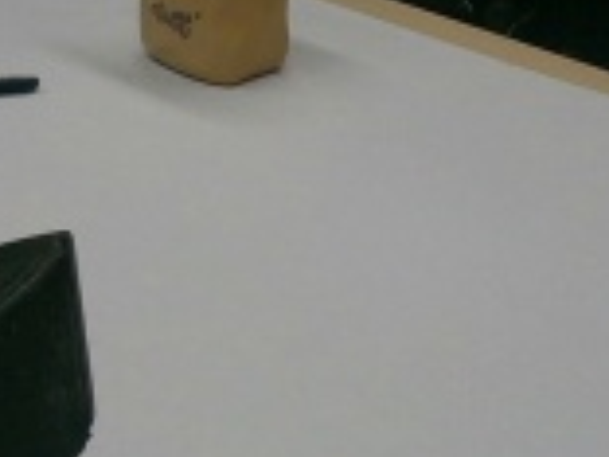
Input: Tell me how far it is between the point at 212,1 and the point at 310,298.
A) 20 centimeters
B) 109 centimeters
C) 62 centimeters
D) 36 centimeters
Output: A) 20 centimeters
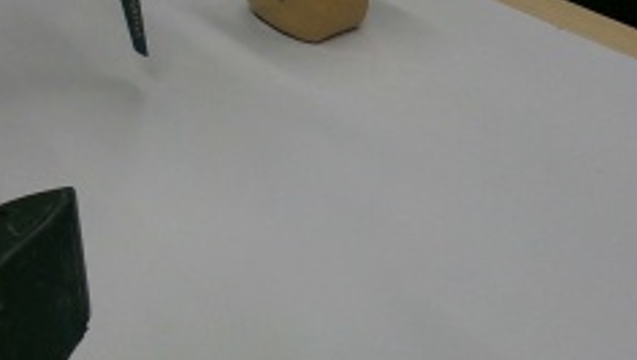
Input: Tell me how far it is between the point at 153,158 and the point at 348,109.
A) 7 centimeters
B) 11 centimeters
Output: B) 11 centimeters
